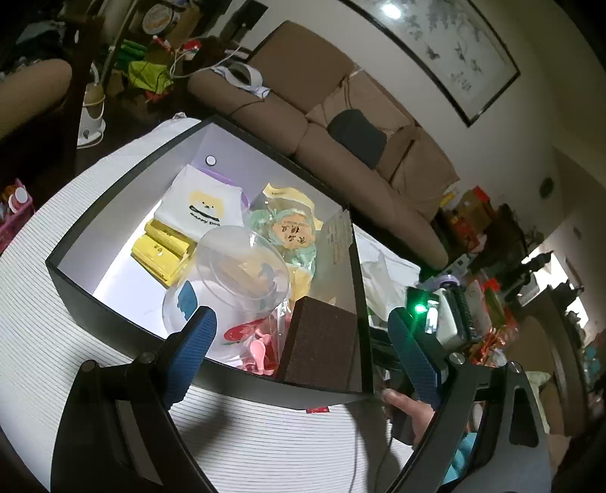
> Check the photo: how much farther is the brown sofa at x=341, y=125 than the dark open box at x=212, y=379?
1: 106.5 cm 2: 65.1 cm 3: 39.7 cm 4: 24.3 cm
1
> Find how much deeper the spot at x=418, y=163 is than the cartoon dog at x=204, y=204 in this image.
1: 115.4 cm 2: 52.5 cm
1
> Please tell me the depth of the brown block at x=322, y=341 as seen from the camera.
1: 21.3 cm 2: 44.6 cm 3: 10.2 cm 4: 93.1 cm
1
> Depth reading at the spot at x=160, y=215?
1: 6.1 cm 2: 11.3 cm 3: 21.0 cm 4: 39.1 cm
3
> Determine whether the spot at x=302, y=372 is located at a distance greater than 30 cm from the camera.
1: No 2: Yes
1
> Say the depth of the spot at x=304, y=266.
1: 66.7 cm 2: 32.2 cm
2
